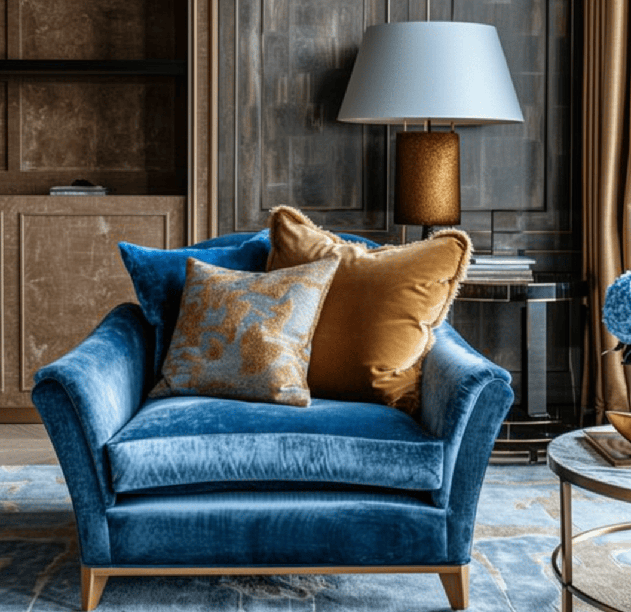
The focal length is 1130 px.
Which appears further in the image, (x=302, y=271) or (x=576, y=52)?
(x=576, y=52)

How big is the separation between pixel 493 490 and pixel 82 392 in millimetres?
1572

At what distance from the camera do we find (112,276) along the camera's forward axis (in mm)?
4383

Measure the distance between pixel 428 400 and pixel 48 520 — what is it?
3.92 ft

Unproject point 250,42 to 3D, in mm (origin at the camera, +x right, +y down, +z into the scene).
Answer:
(-248, -998, 4289)

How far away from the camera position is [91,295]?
14.4 feet

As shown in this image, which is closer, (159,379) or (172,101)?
(159,379)

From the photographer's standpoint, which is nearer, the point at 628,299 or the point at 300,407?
the point at 628,299

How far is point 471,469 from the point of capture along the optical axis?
249 cm

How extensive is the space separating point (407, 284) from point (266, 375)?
1.40 ft

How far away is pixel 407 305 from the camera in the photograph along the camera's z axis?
9.21 feet

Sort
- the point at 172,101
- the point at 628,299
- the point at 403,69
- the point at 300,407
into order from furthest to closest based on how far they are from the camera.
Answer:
1. the point at 172,101
2. the point at 403,69
3. the point at 300,407
4. the point at 628,299

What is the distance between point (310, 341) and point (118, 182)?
2224mm

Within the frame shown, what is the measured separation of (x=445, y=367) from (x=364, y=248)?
1.75 feet

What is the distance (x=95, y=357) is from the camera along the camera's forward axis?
2598 mm

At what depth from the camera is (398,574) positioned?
2.72 meters

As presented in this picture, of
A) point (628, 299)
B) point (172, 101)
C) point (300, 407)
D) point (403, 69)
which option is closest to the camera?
point (628, 299)

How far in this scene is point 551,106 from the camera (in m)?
4.32

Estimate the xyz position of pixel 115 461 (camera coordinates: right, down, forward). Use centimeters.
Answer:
(-43, 33, 244)

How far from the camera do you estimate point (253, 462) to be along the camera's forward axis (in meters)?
2.47

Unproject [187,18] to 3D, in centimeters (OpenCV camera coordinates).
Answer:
(-52, -116, 455)

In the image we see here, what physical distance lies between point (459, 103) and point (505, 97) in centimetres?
21

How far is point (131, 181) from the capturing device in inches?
188
